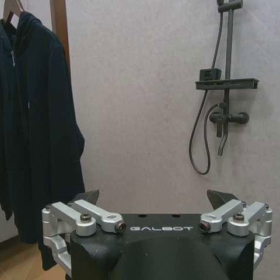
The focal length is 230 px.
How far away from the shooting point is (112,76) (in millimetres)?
1665

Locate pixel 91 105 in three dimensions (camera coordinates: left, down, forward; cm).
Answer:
(38.6, -27.9, 184.3)

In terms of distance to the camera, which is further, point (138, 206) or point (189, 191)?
point (138, 206)

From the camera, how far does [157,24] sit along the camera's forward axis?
137.1 cm

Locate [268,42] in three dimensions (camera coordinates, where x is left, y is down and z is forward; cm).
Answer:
(-59.3, -44.8, 104.0)

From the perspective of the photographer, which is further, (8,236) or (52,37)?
(8,236)

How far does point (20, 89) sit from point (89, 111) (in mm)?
1248

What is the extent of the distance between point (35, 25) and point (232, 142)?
40.55 inches

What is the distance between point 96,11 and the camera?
1.665m

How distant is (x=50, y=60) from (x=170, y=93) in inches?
37.08

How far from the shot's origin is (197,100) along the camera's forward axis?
4.219ft

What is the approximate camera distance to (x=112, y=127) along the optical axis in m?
1.738

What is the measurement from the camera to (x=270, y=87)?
106.4 cm

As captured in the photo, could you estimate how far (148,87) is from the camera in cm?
147.7

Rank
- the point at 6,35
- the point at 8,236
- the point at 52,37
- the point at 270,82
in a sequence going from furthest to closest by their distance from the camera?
the point at 8,236
the point at 270,82
the point at 6,35
the point at 52,37

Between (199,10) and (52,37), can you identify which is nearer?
(52,37)

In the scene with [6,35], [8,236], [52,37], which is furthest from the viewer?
[8,236]

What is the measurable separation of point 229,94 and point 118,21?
92.4 centimetres

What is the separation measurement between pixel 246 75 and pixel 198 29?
0.366 meters

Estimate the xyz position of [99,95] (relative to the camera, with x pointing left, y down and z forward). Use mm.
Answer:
(314, -342, 1777)

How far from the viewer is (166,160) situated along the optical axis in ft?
4.825

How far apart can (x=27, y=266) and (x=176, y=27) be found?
1.778 meters

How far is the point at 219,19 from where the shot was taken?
1.157 metres
